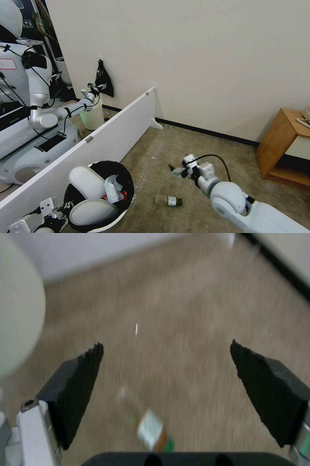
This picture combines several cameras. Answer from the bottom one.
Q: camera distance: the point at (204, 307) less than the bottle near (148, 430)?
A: no
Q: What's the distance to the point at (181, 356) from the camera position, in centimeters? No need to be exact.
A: 46 centimeters
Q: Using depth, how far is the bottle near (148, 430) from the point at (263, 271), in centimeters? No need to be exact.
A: 66 centimeters
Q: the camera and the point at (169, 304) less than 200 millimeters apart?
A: no
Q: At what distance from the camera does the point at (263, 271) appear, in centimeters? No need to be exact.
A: 64 centimeters
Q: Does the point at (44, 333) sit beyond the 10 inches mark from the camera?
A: yes
